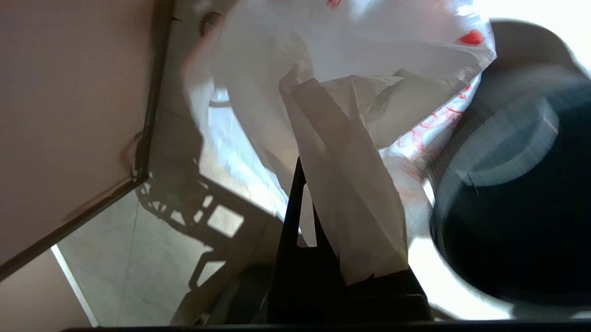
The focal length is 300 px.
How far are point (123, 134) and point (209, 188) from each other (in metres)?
0.20

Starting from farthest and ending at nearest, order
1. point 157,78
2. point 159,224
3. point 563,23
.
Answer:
point 159,224
point 157,78
point 563,23

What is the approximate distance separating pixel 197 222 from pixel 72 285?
507mm

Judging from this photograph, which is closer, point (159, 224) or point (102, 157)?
point (102, 157)

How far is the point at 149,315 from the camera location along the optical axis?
883 millimetres

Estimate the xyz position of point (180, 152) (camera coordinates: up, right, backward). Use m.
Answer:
(0.039, -0.243, -0.642)

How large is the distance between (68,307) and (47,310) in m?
0.05

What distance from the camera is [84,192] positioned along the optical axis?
0.51 metres

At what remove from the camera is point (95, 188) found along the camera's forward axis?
0.53 metres

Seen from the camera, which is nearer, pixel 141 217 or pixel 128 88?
pixel 128 88

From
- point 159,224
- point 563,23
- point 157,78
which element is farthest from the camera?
point 159,224

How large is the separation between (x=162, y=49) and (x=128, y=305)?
29.03 inches

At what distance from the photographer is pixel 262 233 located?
68.4 cm

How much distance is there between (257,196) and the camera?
0.65 metres

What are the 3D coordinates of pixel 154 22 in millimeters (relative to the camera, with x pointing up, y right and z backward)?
(249, -234, -505)

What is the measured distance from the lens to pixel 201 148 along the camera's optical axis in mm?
630

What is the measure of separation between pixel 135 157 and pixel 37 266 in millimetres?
507

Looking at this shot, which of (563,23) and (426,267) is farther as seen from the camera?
(426,267)

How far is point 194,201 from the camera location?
68.5cm

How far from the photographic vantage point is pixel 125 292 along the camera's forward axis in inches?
33.66

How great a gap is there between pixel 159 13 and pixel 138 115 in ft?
0.61

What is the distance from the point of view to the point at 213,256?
73.8 cm

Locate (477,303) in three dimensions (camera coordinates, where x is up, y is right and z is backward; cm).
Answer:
(-29.9, 41.2, -67.6)
